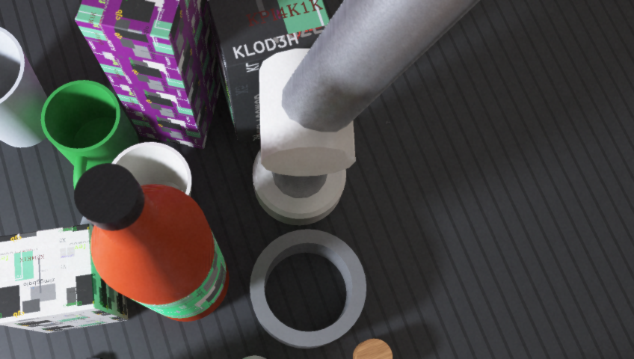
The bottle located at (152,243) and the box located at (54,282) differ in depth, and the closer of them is the bottle.
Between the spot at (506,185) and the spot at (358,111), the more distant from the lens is the spot at (506,185).
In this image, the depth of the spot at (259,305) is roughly 54.5cm.
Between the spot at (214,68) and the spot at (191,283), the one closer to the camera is the spot at (191,283).
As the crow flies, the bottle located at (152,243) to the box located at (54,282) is 15.4cm.
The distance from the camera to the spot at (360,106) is 39.1cm.
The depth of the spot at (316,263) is 60.7cm.
